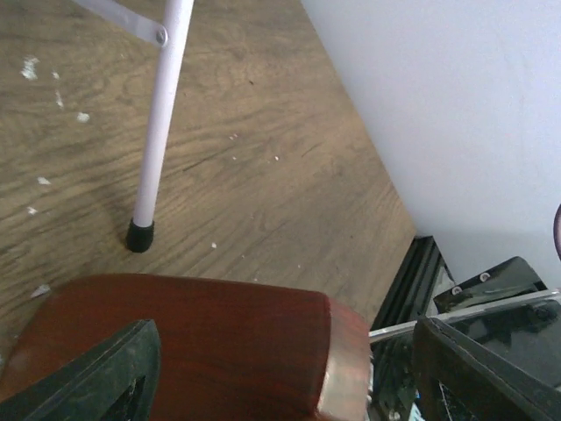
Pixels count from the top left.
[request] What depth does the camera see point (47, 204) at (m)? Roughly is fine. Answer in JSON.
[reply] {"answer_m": 0.24}
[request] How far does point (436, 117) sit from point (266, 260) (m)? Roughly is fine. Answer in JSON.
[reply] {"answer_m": 0.46}
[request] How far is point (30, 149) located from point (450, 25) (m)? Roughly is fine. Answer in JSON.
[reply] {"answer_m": 0.62}
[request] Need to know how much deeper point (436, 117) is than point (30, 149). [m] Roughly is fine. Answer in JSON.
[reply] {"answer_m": 0.39}
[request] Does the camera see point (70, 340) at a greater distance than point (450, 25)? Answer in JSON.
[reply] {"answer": false}
